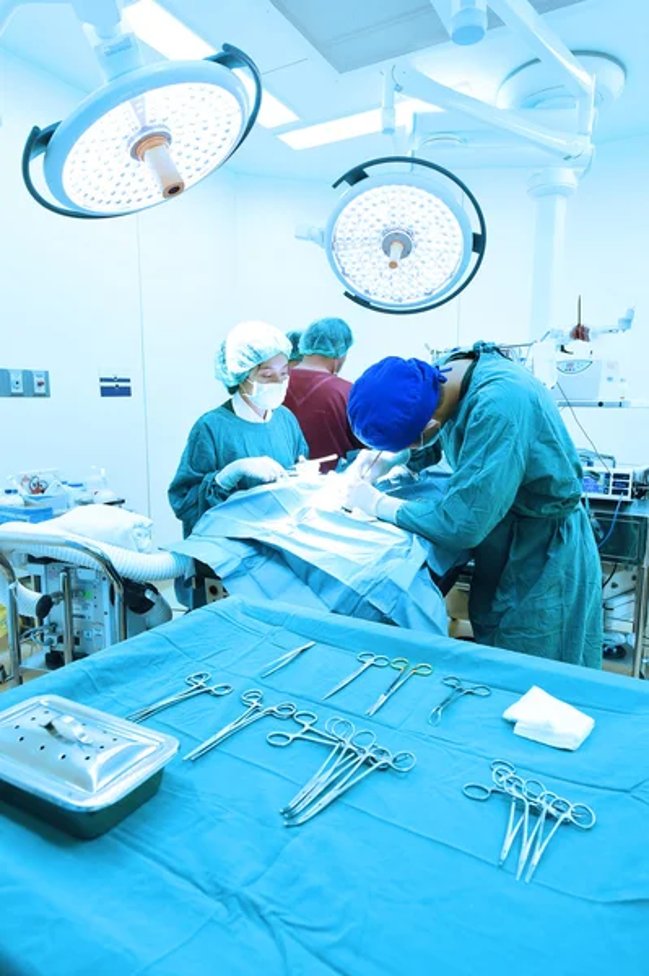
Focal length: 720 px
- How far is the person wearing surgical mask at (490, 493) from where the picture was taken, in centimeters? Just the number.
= 184.1
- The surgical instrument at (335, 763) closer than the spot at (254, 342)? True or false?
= true
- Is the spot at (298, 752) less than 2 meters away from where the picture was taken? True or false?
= true
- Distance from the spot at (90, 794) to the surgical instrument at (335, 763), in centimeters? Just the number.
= 37.0
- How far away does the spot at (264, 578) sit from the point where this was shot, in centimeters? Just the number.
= 198.3
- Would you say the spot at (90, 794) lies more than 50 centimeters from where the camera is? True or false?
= true
